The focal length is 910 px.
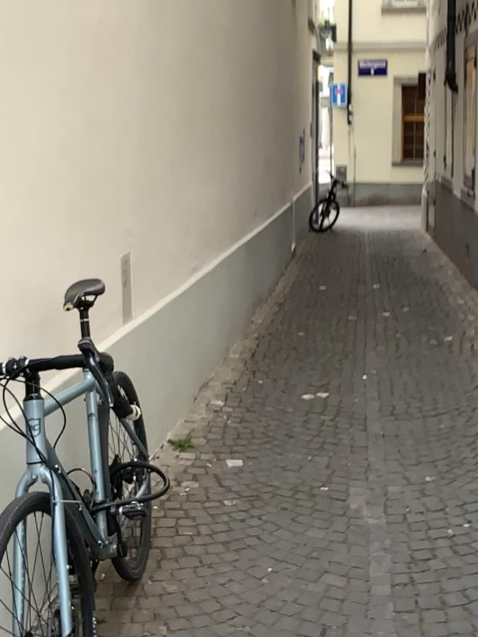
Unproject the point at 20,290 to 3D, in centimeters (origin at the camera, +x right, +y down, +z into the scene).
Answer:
(-65, -8, 278)

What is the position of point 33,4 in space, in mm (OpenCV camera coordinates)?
(-630, -965, 2840)

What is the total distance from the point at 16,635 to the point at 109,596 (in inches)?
32.0

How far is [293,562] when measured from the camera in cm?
326

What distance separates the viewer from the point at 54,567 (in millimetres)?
2168

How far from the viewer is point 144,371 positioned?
424 cm

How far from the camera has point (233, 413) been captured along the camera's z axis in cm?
496

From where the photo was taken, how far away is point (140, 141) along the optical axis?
13.2 ft

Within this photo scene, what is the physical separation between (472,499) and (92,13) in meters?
2.45

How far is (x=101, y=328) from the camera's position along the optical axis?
146 inches

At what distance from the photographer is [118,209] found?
372 centimetres

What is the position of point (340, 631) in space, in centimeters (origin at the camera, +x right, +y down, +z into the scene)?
(31, 97, 280)

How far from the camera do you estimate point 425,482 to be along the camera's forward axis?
398cm

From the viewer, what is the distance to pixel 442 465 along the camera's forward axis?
4159mm
